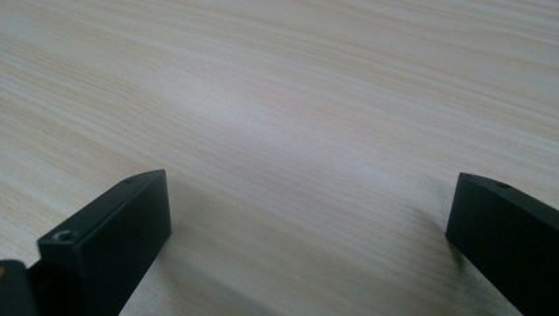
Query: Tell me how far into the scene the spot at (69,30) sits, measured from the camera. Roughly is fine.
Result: approx. 0.14 m
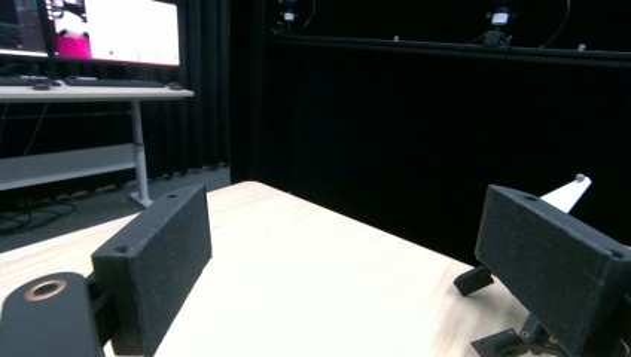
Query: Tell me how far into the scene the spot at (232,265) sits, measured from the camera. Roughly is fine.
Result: approx. 0.40 m
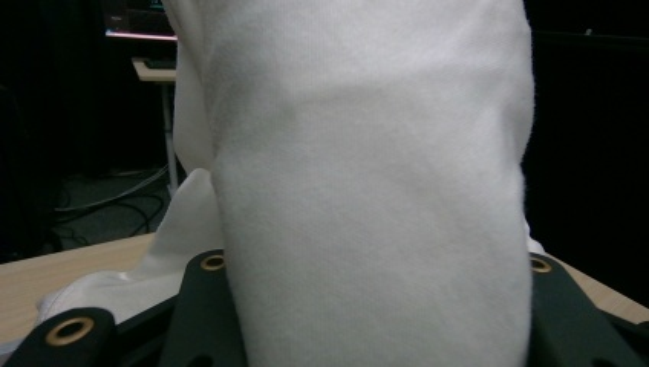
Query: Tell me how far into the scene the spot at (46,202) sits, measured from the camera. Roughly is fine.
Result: approx. 1.54 m
